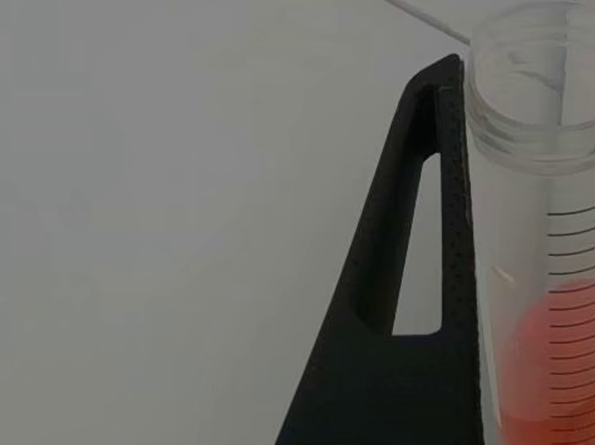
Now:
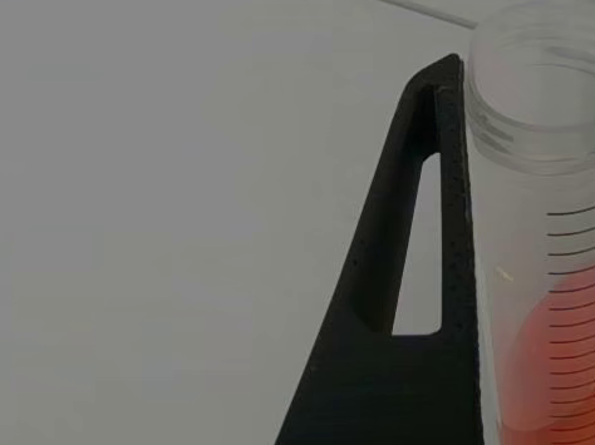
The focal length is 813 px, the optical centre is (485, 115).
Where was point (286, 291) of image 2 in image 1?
[216, 264]
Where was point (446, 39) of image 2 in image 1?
[411, 34]
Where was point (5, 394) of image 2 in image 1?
out of view
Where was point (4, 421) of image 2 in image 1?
out of view
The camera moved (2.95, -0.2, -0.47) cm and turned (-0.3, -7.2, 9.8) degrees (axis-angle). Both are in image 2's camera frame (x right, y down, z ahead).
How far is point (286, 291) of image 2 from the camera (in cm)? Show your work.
In image 1: (216, 264)
Lens distortion: small
Corrected for the turn = (216, 264) rotated by (0.3, 7.2, -9.8) degrees = (353, 289)
Disparity in x = 353 - 286 = 67 px
Pixels from centre = 353 - 485 = -132 px
Depth = (focal length * move right - pixels from centre * move ahead) / disparity = (813 * 2.95 - (-132) * (-0.47)) / 67 = (2398.35 - 62.04) / 67 = 2336.31 / 67 = 34.9 cm
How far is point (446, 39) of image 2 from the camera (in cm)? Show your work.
In image 1: (411, 34)
Lens distortion: small
Corrected for the turn = (411, 34) rotated by (0.3, 7.2, -9.8) degrees = (500, 35)
Disparity in x = 500 - 446 = 54 px
Pixels from centre = 500 - 485 = 15 px
Depth = (focal length * move right - pixels from centre * move ahead) / disparity = (813 * 2.95 - 15 * (-0.47)) / 54 = (2398.35 - (-7.05)) / 54 = 2405.4 / 54 = 44.5 cm
